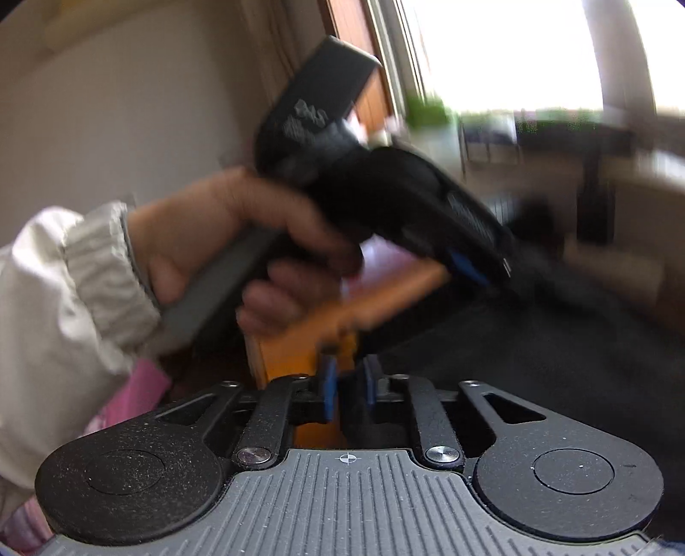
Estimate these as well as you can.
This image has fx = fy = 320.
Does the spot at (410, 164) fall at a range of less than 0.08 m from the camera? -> No
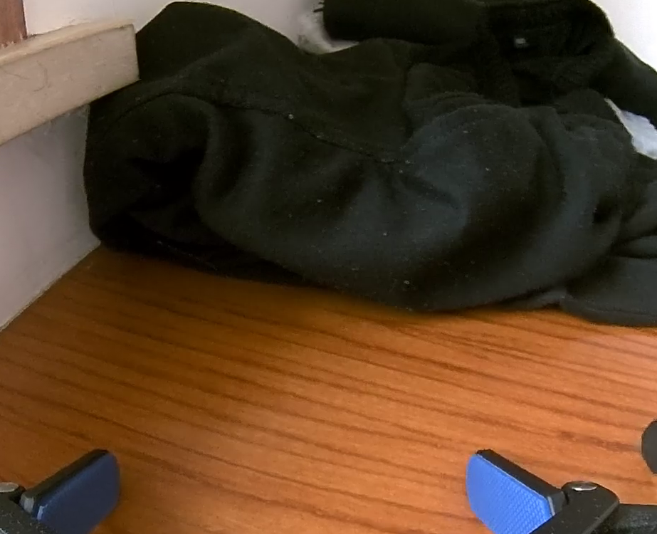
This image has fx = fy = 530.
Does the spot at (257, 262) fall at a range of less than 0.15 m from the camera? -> No
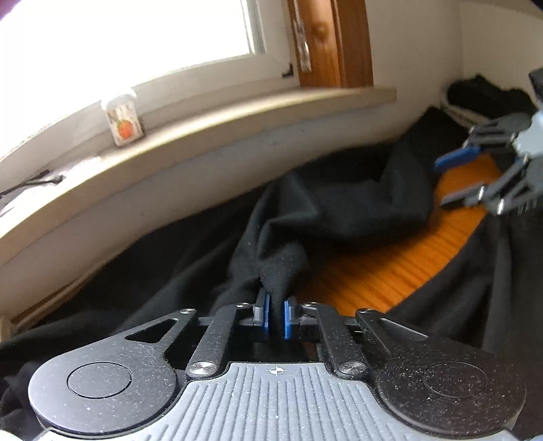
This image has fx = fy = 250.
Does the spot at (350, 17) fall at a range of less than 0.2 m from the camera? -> No
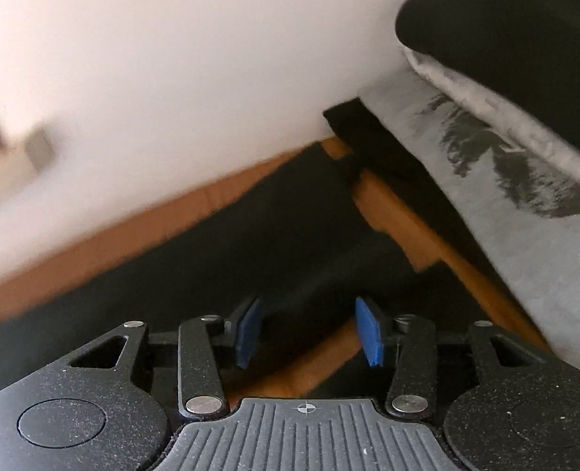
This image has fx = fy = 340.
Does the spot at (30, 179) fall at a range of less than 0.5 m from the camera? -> Yes
